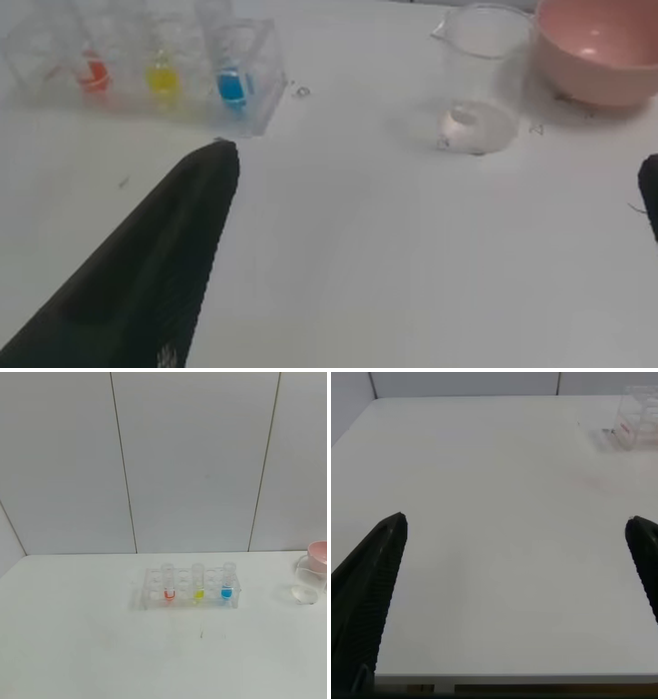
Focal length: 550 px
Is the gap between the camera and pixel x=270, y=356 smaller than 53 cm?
yes
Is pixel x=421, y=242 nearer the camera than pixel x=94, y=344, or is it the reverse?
pixel x=94, y=344
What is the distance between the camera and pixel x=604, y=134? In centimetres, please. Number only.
47.7
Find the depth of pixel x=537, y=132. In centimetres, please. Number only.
48.7
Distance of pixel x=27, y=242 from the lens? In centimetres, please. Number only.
46.1
